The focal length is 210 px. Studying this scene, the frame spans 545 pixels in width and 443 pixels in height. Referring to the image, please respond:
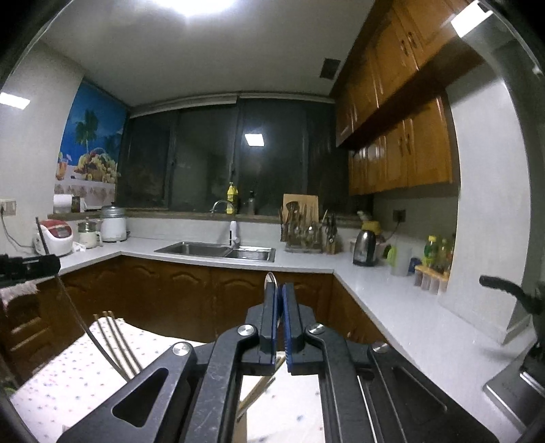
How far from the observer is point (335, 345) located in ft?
0.211

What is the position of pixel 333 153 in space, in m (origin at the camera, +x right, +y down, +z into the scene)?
(0.537, -0.743, 1.814)

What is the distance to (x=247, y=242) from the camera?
1721 millimetres

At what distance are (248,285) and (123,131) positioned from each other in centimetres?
222.3

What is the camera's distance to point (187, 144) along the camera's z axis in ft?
6.011

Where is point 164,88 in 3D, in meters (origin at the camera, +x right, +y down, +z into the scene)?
(-1.109, -1.435, 1.477)

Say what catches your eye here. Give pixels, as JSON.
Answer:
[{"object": "spoon", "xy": [270, 280]}]

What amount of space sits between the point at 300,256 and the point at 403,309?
90.1 centimetres

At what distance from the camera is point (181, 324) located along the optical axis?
4.035 feet

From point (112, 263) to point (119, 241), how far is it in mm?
428

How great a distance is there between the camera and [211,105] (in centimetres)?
178.9

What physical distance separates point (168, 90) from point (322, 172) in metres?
1.771

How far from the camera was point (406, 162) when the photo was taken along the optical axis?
84.6 centimetres

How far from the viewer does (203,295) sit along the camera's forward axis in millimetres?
1206

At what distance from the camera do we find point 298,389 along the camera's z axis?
347 mm

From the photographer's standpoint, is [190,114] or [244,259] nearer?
[244,259]

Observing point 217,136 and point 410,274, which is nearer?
point 410,274

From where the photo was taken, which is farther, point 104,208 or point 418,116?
point 104,208
